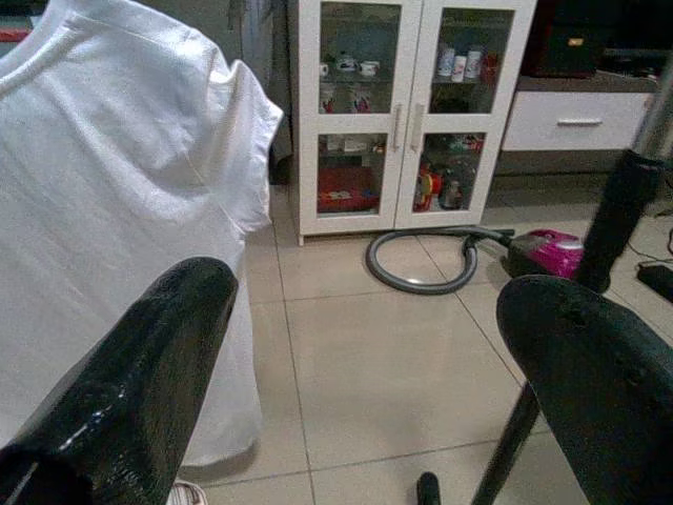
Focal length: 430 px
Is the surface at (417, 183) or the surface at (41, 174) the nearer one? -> the surface at (41, 174)
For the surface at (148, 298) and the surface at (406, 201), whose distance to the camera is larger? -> the surface at (406, 201)
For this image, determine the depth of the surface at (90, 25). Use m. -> 0.31 m
